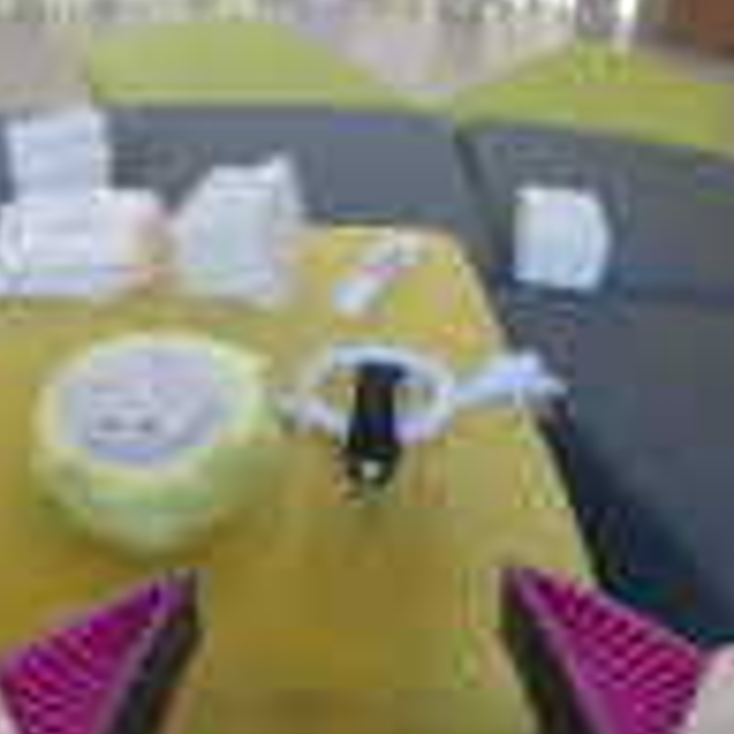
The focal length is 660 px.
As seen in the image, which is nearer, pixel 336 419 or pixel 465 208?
pixel 336 419

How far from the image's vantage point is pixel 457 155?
87.1cm

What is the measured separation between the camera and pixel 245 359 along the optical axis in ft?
1.278

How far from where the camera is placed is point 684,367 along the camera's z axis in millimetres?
546

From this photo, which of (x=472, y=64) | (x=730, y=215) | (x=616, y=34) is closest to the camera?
(x=730, y=215)

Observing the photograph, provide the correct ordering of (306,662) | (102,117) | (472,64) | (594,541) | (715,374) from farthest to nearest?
(472,64), (102,117), (715,374), (594,541), (306,662)

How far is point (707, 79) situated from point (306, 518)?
4067 millimetres

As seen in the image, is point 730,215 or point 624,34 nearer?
point 730,215

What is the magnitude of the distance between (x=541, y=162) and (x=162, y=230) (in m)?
0.542

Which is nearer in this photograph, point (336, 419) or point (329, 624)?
point (329, 624)

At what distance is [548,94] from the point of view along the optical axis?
1.170 meters

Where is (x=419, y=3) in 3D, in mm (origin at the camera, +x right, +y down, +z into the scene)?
(391, -2479, 4054)

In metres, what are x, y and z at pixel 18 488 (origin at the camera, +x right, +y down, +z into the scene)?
(-0.203, 0.074, 0.347)

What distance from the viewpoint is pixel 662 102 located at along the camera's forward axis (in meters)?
1.228

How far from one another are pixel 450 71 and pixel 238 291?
8.770 ft

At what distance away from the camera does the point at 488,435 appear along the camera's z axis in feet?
1.346

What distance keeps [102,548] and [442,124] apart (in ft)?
2.677

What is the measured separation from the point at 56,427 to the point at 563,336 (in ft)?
1.381

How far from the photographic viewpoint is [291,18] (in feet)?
11.247

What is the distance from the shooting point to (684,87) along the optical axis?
4.368 ft

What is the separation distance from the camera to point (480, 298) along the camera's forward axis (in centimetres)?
52.6

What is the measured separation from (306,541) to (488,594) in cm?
9.9

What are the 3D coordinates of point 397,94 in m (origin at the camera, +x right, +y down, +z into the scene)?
(0.057, -0.473, 1.087)
